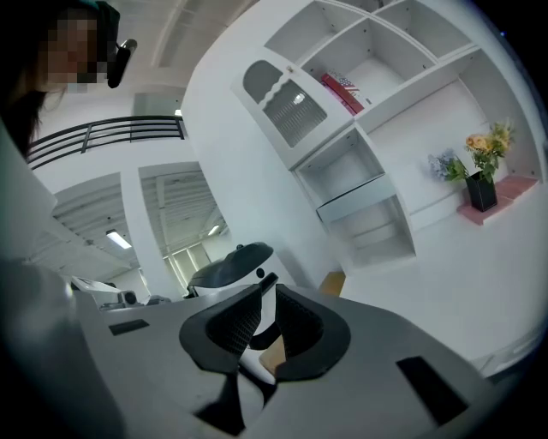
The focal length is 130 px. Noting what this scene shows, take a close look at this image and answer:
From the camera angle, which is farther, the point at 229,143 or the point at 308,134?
the point at 229,143

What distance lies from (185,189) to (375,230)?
114.04 inches

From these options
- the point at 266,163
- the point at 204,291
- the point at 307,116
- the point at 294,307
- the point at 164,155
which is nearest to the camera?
the point at 294,307

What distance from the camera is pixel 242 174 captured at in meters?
1.074

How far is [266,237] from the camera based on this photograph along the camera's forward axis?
110.2cm

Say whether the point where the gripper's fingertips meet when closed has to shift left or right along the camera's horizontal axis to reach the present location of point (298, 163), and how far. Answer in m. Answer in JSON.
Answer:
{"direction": "right", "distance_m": 0.105}

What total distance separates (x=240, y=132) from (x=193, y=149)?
1.130 meters

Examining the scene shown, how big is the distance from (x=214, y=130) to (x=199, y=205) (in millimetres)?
2462

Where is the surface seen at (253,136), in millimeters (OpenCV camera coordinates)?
(-157, -642, 884)

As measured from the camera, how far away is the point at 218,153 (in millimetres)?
1217

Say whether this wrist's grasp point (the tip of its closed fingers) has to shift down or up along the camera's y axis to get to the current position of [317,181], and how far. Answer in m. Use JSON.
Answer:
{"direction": "up", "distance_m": 0.245}

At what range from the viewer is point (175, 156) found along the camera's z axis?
1371mm

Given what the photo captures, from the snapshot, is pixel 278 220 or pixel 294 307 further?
pixel 278 220

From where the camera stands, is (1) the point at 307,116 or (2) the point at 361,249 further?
(2) the point at 361,249

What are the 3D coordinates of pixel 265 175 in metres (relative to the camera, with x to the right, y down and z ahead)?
(-0.056, -0.332, 0.917)

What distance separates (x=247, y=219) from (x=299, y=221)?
547 millimetres

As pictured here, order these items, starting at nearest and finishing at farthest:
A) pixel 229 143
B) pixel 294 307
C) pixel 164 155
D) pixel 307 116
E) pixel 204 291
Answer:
pixel 294 307 → pixel 307 116 → pixel 204 291 → pixel 229 143 → pixel 164 155

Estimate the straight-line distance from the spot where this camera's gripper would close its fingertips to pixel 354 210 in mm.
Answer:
364

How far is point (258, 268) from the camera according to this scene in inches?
26.39

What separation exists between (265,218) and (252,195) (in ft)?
0.724

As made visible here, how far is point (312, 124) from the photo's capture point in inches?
15.59

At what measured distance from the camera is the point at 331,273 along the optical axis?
2.410ft

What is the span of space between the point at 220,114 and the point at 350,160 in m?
1.305

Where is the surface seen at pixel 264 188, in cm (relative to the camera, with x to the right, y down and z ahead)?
(-7.1, -24.7, 96.4)

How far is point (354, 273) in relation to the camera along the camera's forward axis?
47.8 centimetres

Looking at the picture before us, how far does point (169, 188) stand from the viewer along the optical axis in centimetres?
192.8

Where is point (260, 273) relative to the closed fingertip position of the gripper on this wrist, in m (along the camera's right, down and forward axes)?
(-0.062, 0.228, 0.559)
